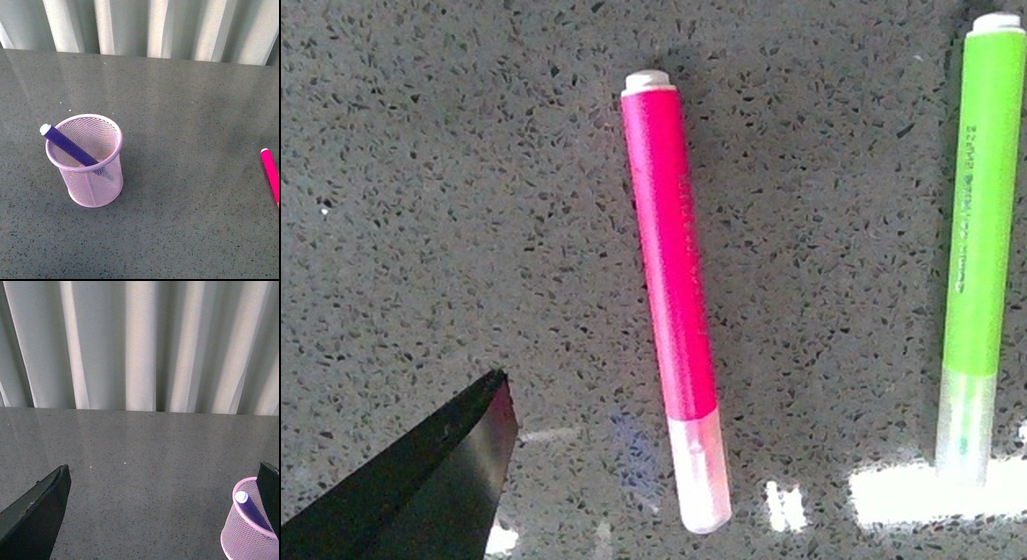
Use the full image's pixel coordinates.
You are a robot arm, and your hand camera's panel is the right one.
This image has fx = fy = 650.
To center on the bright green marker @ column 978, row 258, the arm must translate right.
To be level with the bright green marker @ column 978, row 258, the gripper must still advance 7.4 cm.
